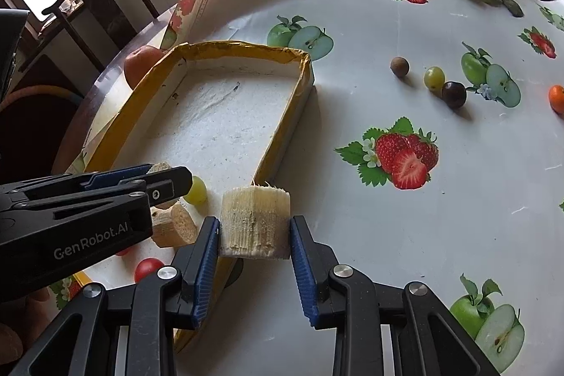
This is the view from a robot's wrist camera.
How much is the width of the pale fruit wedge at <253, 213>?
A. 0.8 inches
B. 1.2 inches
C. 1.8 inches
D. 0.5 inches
B.
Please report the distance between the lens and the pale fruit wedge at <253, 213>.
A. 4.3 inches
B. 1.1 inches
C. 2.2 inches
A.
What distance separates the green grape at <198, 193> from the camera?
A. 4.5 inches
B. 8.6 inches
B.
